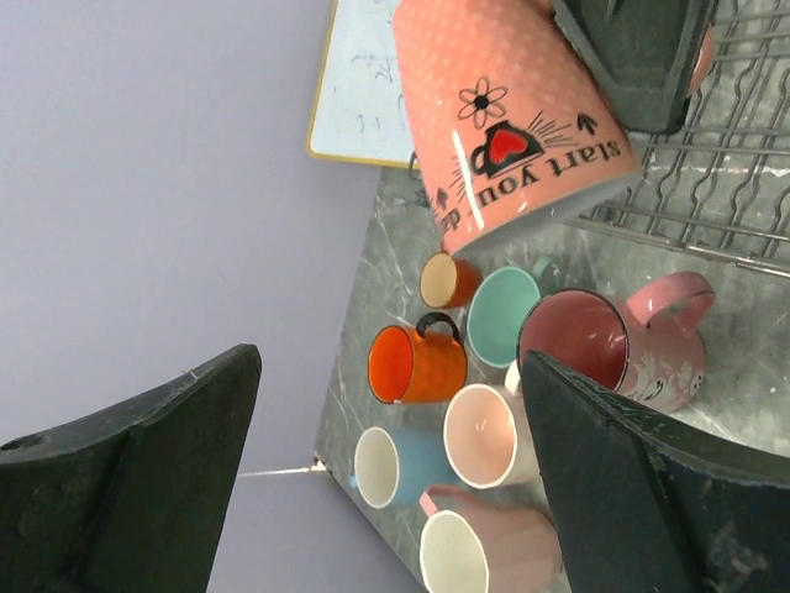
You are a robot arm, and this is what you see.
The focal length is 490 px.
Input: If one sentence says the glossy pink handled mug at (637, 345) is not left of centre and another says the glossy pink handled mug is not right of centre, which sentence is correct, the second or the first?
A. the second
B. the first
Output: B. the first
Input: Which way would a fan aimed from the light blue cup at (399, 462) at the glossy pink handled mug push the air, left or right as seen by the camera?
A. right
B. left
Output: A. right
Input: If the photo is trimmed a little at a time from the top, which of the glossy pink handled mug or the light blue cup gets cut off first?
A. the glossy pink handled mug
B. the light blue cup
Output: A. the glossy pink handled mug
